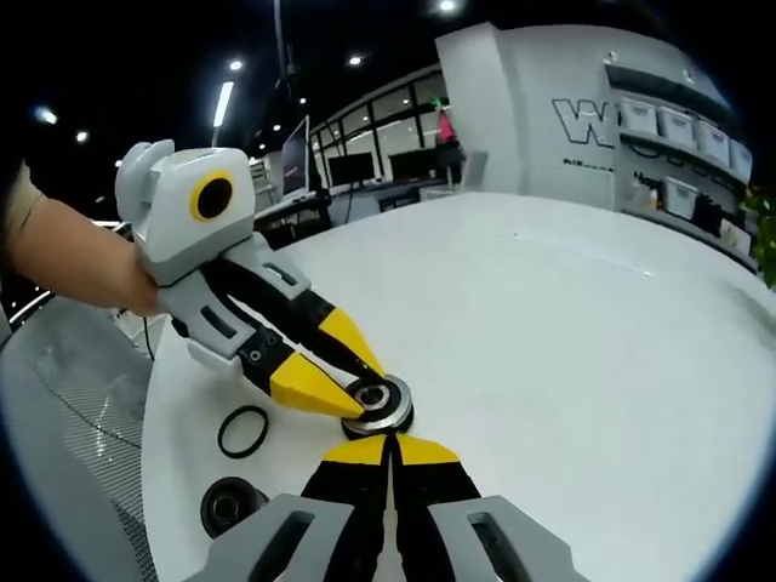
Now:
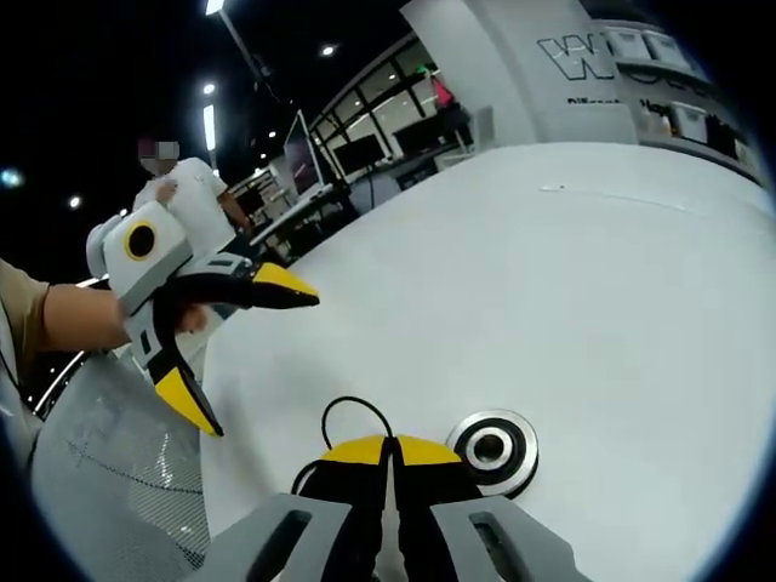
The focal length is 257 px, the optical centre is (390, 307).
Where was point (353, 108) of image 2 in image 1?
[359, 122]
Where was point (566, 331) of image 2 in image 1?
[468, 341]
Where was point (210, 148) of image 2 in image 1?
[216, 124]
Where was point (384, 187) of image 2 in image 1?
[364, 206]
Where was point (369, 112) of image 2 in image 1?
[373, 129]
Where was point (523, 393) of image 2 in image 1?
[417, 378]
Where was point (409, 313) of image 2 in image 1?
[347, 310]
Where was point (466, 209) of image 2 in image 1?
[424, 239]
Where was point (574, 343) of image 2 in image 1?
[471, 351]
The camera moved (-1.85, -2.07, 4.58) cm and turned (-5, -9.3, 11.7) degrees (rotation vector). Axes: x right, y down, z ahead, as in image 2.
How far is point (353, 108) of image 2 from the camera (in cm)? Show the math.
Same point in image 1: (359, 122)
Lens distortion: too large to triangulate
Depth by eye ≈ 318.4 cm
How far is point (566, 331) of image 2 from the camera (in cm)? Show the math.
Same point in image 1: (468, 341)
Lens distortion: too large to triangulate
Depth by eye ≈ 13.4 cm
